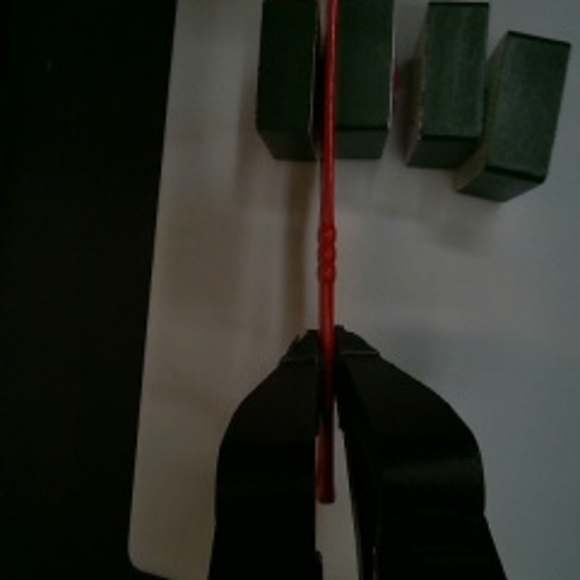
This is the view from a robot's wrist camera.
Q1. Estimate depth: the surface at column 540, row 458. Use a full sentence.
A1. Looking through the camera, the surface at column 540, row 458 is about 15.4 cm away.

Q2. When you look at this picture and think about how far things are from the camera, which would you say is nearer, the surface at column 376, row 99 or the surface at column 227, row 256? Use a full sentence.
A2. When the surface at column 376, row 99 and the surface at column 227, row 256 are compared by distance to the camera, the closer is the surface at column 376, row 99.

Q3. Where along the depth axis is the surface at column 431, row 511, counting from the camera? Use a full sentence.
A3. The surface at column 431, row 511 lies at roughly 7.0 cm from the camera.

Q4. Is it the surface at column 217, row 352 or the surface at column 342, row 46 that's closer to the camera? Use a full sentence.
A4. When the surface at column 217, row 352 and the surface at column 342, row 46 are compared by distance to the camera, the closer is the surface at column 342, row 46.

Q5. Find the depth of the surface at column 104, row 499. Use a full sentence.
A5. Relative to the camera, the surface at column 104, row 499 sits at a depth of 18.2 cm.

Q6. how far is the surface at column 376, row 99 from the surface at column 342, row 46 in real life
Use a full sentence.
A6. The Euclidean distance from the surface at column 342, row 46 to the surface at column 376, row 99 measures 1.8 cm.

